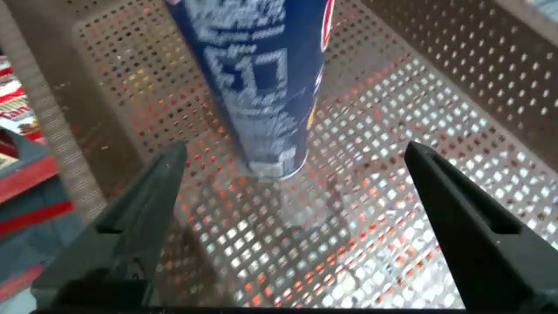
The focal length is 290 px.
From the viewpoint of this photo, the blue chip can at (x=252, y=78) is 115 mm away.
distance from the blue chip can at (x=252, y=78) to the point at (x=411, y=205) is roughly 202 mm
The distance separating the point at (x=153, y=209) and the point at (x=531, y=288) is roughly 96 mm.
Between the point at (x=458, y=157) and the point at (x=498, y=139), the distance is 43 mm.
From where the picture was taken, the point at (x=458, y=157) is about 266 mm away.
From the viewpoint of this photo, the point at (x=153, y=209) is 86 mm away.
